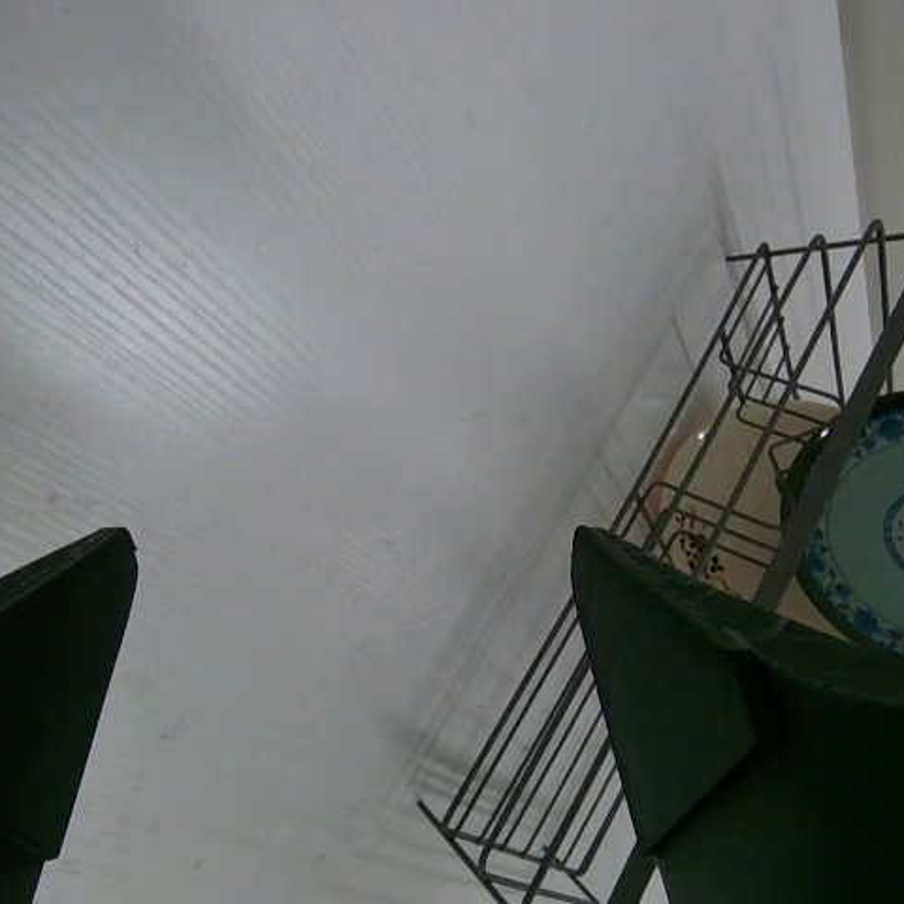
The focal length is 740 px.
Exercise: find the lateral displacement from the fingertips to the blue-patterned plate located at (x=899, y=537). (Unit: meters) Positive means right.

0.274

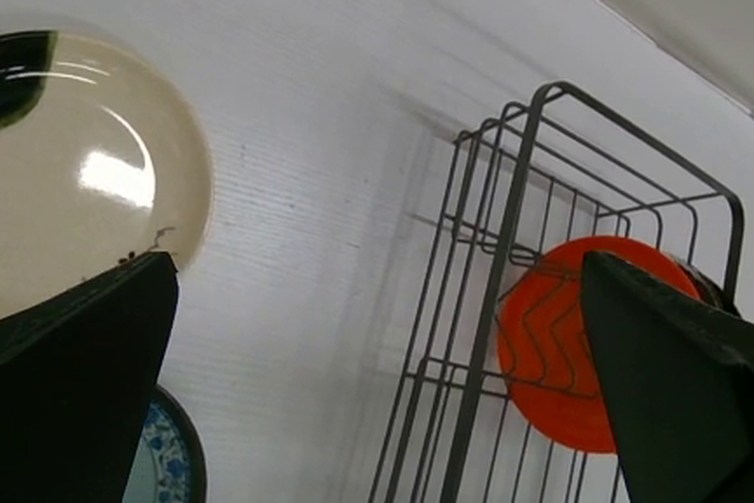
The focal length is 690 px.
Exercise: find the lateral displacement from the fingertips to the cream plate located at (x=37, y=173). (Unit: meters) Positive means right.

-0.173

